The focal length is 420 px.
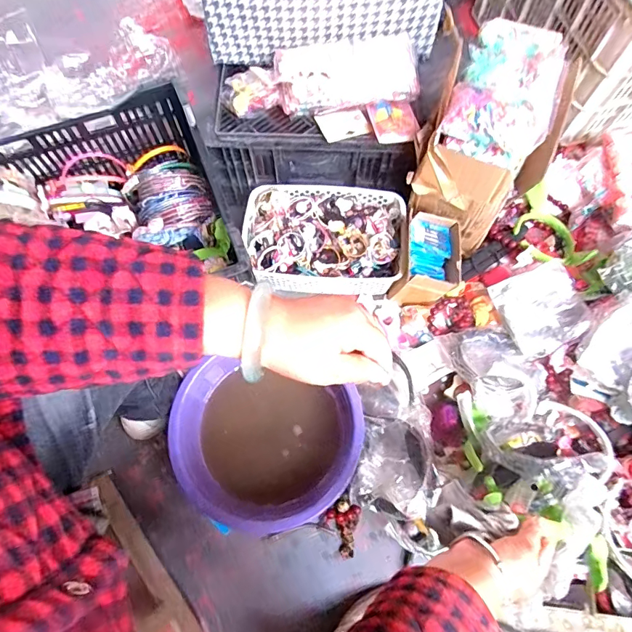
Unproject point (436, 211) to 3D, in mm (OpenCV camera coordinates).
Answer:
(220, -190, 768)

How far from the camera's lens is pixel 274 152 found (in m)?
0.766

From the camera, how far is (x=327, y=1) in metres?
0.652

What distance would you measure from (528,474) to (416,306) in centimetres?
33.7

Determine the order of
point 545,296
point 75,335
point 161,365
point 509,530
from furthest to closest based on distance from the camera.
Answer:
point 545,296
point 509,530
point 161,365
point 75,335

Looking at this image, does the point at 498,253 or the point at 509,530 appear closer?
the point at 509,530

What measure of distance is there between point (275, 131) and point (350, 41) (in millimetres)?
198

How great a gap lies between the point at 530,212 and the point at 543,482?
0.556 m

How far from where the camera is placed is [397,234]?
79.9cm

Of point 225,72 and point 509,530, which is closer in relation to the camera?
point 509,530

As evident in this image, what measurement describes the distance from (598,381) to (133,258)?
0.745m

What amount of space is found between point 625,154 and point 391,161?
48.0cm

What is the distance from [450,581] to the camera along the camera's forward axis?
14.04 inches

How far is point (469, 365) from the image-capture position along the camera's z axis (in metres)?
0.724

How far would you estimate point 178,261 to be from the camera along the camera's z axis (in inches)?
11.13

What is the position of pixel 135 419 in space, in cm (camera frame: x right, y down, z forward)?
(-28.7, 16.5, 67.1)

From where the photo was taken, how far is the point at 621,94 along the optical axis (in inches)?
33.86

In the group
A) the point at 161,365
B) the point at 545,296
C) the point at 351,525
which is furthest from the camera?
the point at 545,296

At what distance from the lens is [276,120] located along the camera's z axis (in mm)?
758

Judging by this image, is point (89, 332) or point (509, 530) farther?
point (509, 530)

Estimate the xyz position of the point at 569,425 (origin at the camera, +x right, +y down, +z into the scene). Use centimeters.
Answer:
(45.2, 19.5, 75.2)

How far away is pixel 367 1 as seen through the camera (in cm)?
66.1

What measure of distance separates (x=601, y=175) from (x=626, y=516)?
0.629 m
